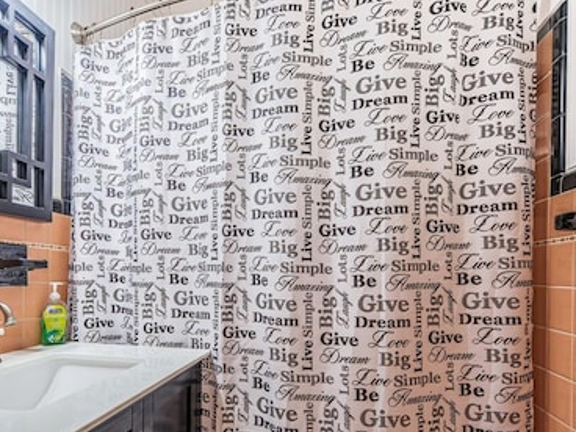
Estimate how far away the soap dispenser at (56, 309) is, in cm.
144.4
